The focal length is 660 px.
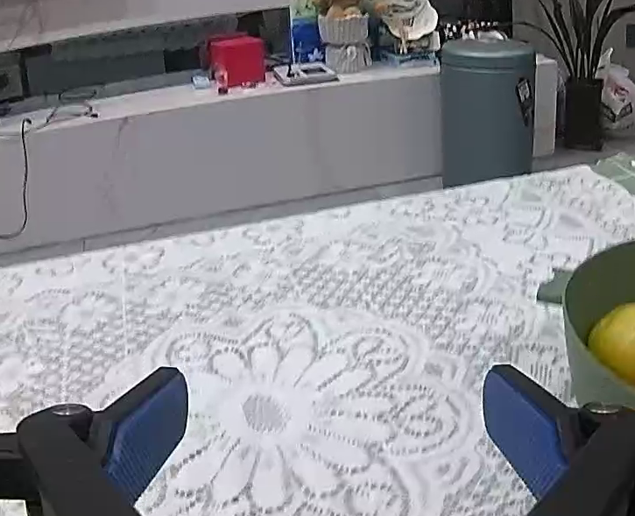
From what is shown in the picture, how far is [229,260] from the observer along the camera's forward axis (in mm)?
588

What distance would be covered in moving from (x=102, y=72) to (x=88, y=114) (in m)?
0.245

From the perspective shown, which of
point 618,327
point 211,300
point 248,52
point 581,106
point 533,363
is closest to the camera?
point 618,327

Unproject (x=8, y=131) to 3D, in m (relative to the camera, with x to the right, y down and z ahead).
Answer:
(-0.789, -0.312, 1.511)

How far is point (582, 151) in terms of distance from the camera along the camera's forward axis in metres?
1.999

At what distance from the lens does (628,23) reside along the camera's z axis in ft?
7.069

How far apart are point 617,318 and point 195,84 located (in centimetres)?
161.1

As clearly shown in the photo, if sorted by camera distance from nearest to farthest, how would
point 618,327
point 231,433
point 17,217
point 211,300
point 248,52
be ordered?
point 618,327
point 231,433
point 211,300
point 17,217
point 248,52

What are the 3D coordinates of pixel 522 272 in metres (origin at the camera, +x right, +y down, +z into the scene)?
(0.170, 0.013, 0.526)

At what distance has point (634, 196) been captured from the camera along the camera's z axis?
25.49 inches

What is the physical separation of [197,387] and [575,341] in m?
0.243

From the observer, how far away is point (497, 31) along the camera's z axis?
196.3 centimetres

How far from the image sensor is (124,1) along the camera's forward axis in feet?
5.469

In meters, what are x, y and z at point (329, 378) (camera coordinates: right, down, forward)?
(0.008, 0.079, 0.424)

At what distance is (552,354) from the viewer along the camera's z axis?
424 mm

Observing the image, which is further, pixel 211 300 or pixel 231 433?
pixel 211 300

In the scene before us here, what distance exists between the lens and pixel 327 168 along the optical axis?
5.758ft

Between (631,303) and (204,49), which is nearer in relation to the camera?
(631,303)

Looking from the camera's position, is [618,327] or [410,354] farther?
[410,354]

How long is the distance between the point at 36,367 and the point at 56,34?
1483 millimetres

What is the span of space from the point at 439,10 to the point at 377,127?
1.687 ft

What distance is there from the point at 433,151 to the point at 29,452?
1.799m

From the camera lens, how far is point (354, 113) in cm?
171.2
